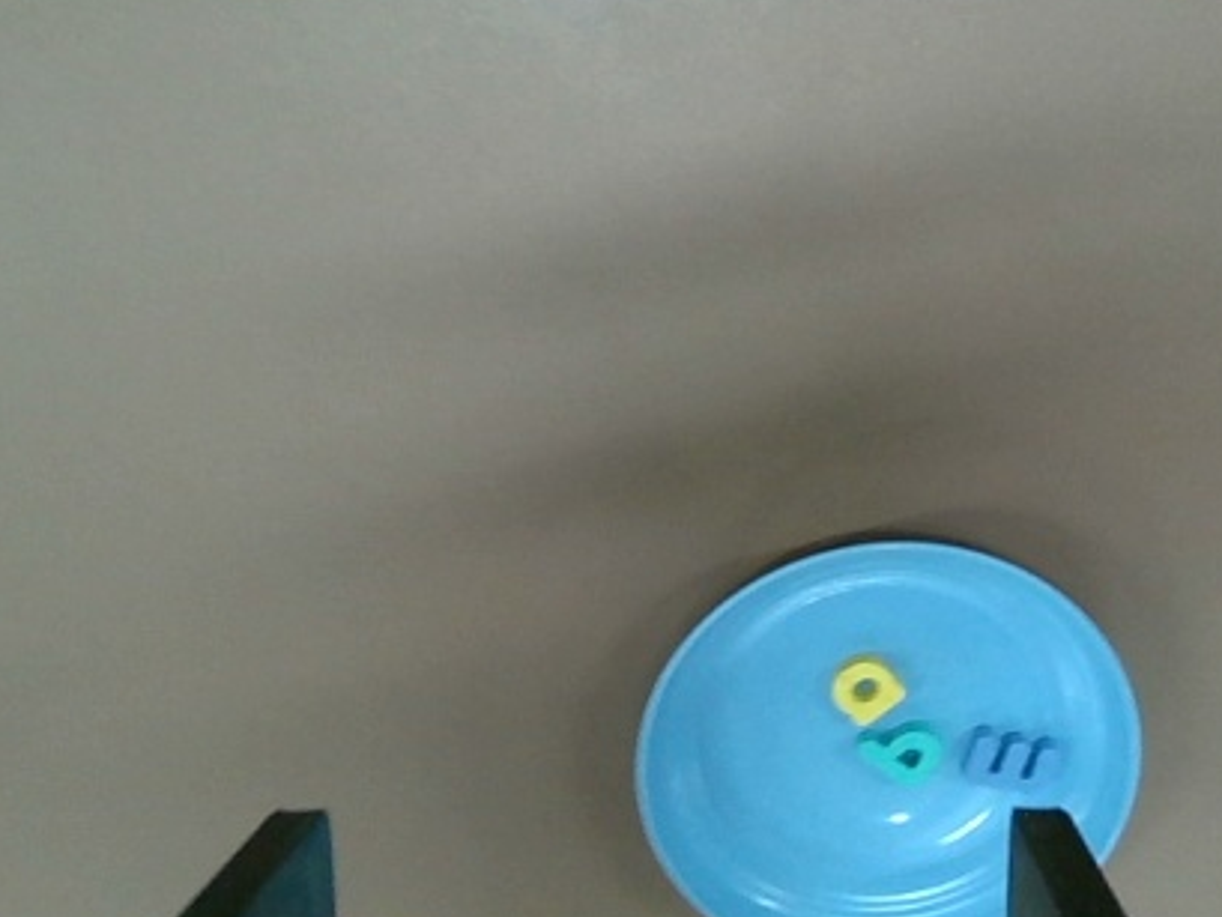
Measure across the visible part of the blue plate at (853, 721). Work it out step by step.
True span: about 19.5 cm
Edge pixels: (700, 909), (1066, 601)
Span in the image = sqrt((1066 - 700)^2 + (909 - 601)^2) = 478 px
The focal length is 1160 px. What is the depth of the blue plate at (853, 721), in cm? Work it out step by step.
Depth = focal length * true span / span in the image = 1160 * 19.5 / 478 = 47.3 cm
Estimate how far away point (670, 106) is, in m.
0.403
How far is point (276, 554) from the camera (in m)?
0.448
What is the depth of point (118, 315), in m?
0.420
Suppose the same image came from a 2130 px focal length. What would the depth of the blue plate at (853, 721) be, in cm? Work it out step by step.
Depth = focal length * true span / span in the image = 2130 * 19.5 / 478 = 86.9 cm
